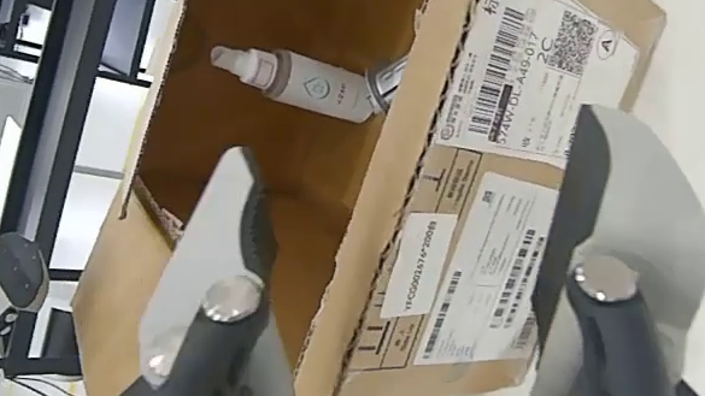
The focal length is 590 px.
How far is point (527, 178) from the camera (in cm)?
28.2
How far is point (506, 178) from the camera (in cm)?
27.4
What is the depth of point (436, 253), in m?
0.26
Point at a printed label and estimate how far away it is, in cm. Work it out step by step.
Location: (483, 320)
Edge pixels: (469, 362), (529, 182)
Apparent size = sqrt((529 - 469)^2 + (362 - 182)^2) = 190 px
Physical size: about 10.0 cm
Distance = focal length * physical size / apparent size = 590 * 10.0 / 190 = 31.1 cm
